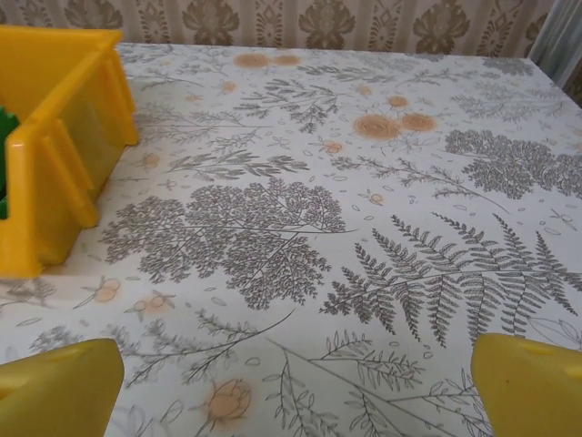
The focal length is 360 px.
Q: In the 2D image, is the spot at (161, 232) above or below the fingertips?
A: above
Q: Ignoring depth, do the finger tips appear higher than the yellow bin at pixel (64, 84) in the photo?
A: no
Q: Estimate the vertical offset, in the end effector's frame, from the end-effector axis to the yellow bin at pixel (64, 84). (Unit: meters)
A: up: 0.056 m
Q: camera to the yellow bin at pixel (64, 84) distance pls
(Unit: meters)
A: about 0.199 m
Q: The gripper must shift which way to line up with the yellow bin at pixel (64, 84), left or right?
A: left
